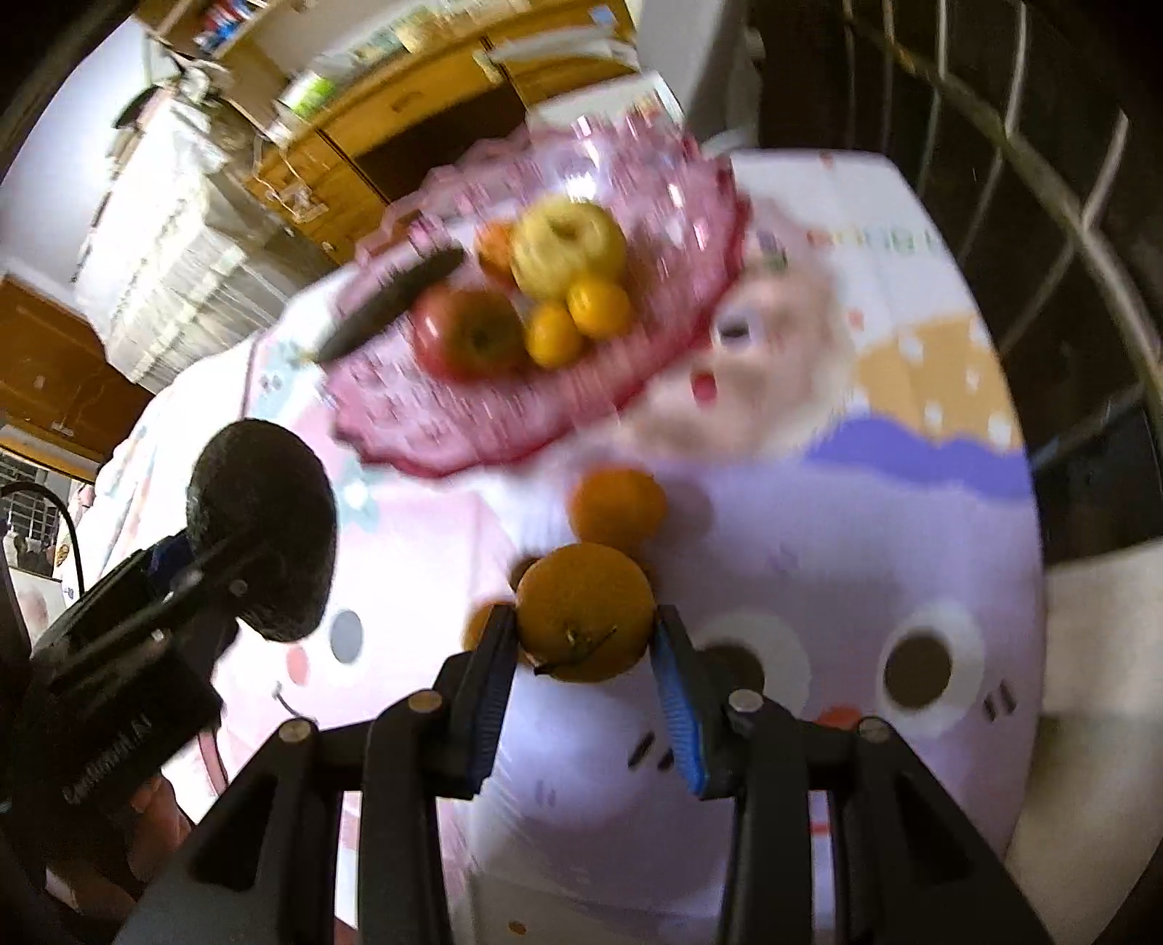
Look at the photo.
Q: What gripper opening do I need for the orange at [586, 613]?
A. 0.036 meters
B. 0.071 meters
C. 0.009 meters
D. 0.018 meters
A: A
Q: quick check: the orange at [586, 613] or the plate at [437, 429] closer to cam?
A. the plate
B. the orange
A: B
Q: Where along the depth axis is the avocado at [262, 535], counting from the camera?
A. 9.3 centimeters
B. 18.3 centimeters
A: A
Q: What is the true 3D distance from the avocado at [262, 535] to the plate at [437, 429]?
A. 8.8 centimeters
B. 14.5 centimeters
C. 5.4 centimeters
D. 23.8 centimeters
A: B
